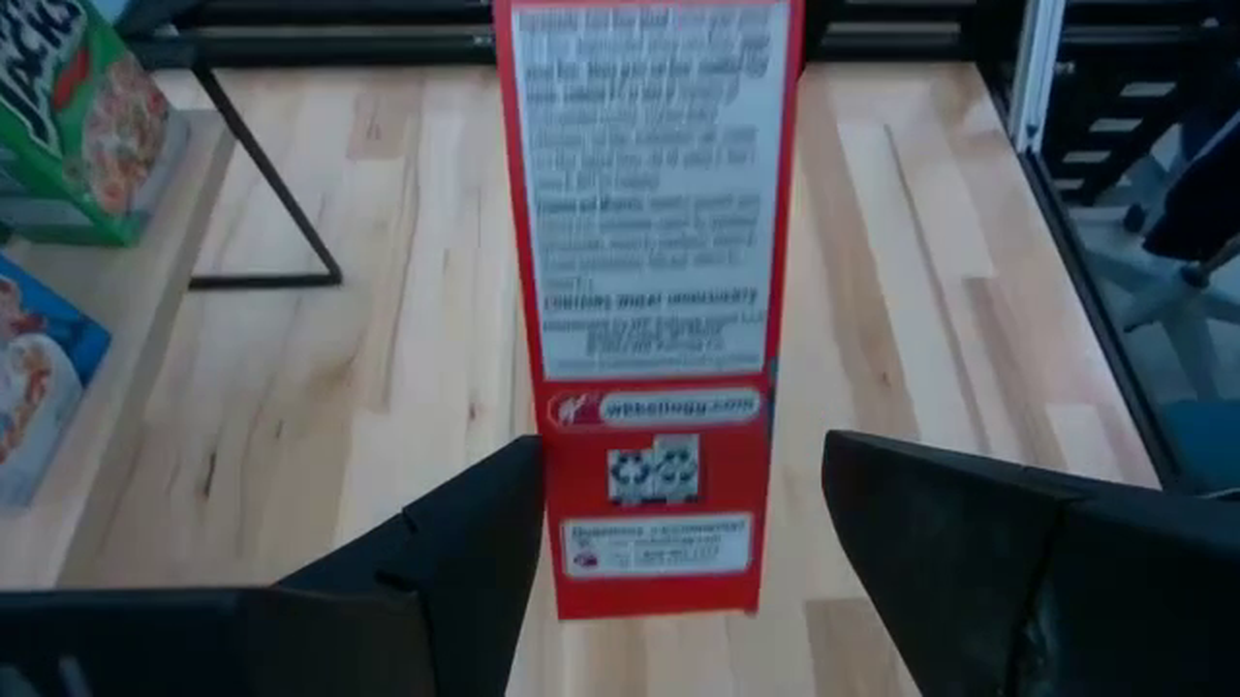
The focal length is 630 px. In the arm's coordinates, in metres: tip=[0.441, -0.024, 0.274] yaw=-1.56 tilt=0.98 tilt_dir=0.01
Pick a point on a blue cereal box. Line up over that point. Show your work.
Blue cereal box: at (53, 341)
Spot straight below the gripper: (683, 464)
Offset right in the picture: about -0.212 m
Offset up in the picture: about 0.083 m
Picture right, in the arm's axes = (cos(yaw), sin(yaw)) = (cos(-1.56), sin(-1.56)) = (0.011, -1.000)
Picture up, in the arm's axes = (-sin(yaw), cos(yaw)) = (1.000, 0.011)
Move = offset right * picture right + offset up * picture up = -0.212 * (0.011, -1.000) + 0.083 * (1.000, 0.011) = (0.081, 0.213) m
New position = tip + move = (0.441, -0.024) + (0.081, 0.213) = (0.522, 0.189) m
Length of the move = sqrt(0.081^2 + 0.213^2) = 0.228 m
Lined up before moving (within 0.02 m)? 0.228 >= 0.02, so no
